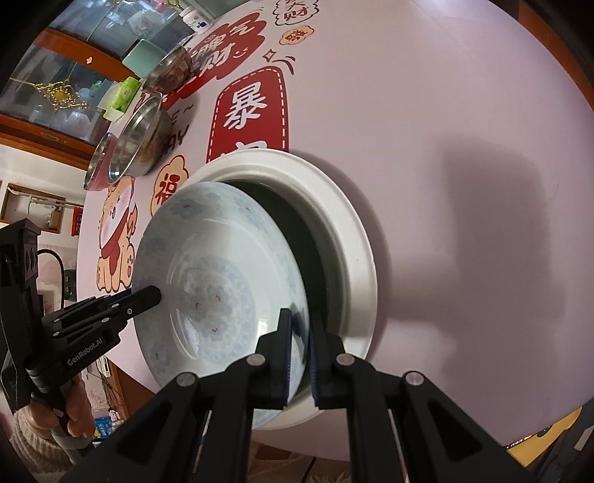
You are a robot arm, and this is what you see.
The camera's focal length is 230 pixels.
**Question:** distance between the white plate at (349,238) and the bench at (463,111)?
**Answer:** 14.5 centimeters.

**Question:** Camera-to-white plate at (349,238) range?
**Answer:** 12.7 centimeters.

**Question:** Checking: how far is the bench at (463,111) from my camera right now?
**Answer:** 11.5 centimeters.

